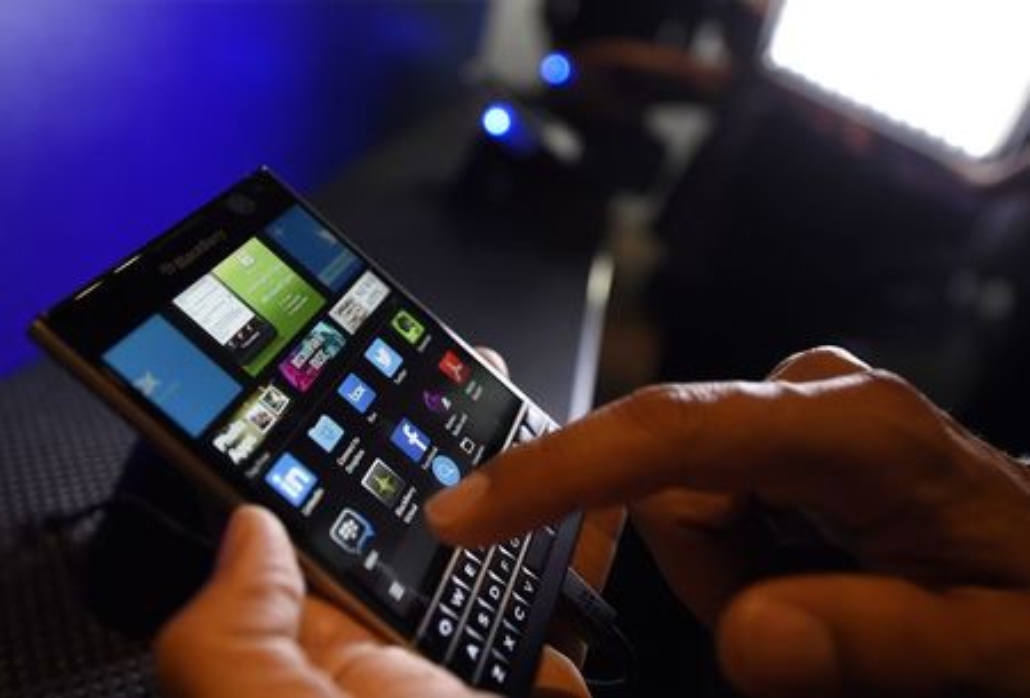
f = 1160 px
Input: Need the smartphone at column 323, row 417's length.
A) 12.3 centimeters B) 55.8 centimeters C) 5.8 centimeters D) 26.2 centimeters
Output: A) 12.3 centimeters
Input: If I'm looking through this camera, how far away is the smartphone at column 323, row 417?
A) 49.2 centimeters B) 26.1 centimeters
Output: B) 26.1 centimeters
